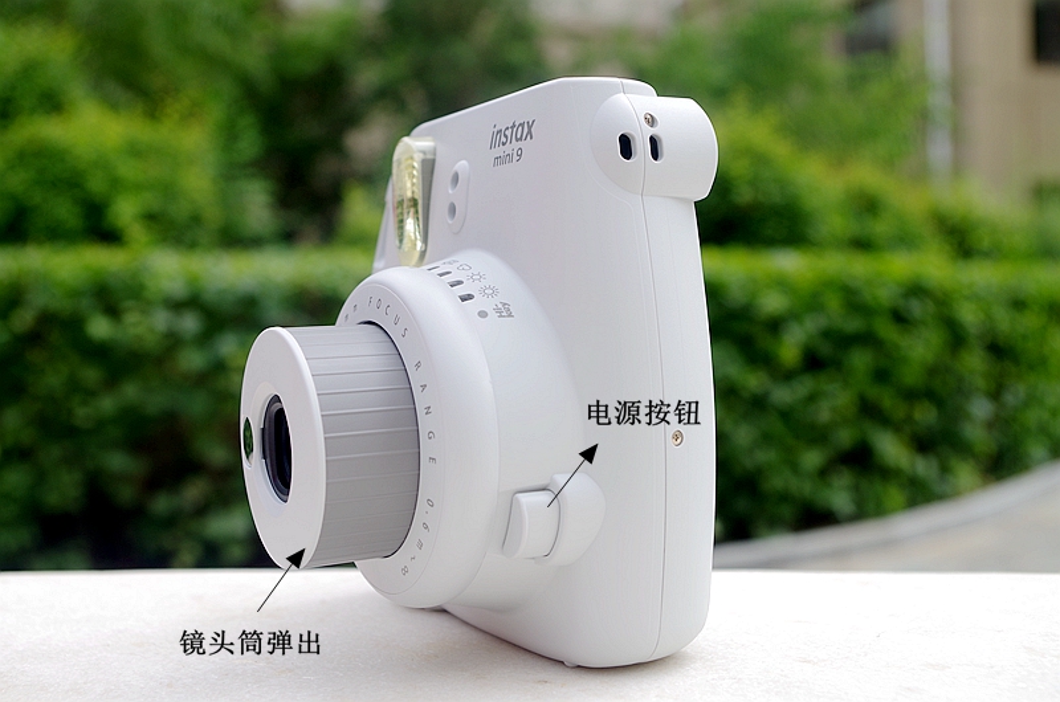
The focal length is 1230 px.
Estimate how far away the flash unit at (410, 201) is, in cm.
29.7
